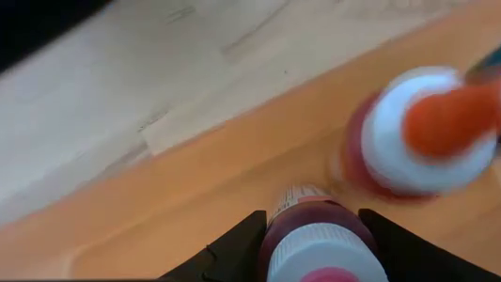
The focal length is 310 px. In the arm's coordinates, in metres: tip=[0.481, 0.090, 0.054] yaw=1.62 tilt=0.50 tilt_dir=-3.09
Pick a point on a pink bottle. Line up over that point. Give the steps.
Pink bottle: at (322, 266)
Where the gripper would land: (315, 225)
Gap right in the picture: about -0.002 m
Gap up in the picture: about -0.008 m
Picture right, in the arm's axes = (cos(yaw), sin(yaw)) = (cos(1.62), sin(1.62)) = (-0.049, 0.999)
Picture up, in the arm's axes = (-sin(yaw), cos(yaw)) = (-0.999, -0.049)
Move = gap right * picture right + gap up * picture up = -0.002 * (-0.049, 0.999) + (-0.008) * (-0.999, -0.049) = (0.008, -0.002) m
Target = tip + move = (0.481, 0.090) + (0.008, -0.002) = (0.489, 0.088) m
Length of the move = sqrt(0.008^2 + (-0.002)^2) = 0.008 m
Lined up already (within 0.02 m)? 0.008 < 0.02, so yes
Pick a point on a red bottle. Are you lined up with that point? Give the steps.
Red bottle: at (419, 136)
Where the gripper would land: (315, 225)
Gap right in the picture: about 0.022 m
Gap up in the picture: about 0.021 m
Picture right, in the arm's axes = (cos(yaw), sin(yaw)) = (cos(1.62), sin(1.62)) = (-0.049, 0.999)
Picture up, in the arm's axes = (-sin(yaw), cos(yaw)) = (-0.999, -0.049)
Move = gap right * picture right + gap up * picture up = 0.022 * (-0.049, 0.999) + 0.021 * (-0.999, -0.049) = (-0.022, 0.021) m
Target = tip + move = (0.481, 0.090) + (-0.022, 0.021) = (0.459, 0.111) m
Length of the move = sqrt((-0.022)^2 + 0.021^2) = 0.030 m
Lined up (within 0.02 m)? 0.030 >= 0.02, so no
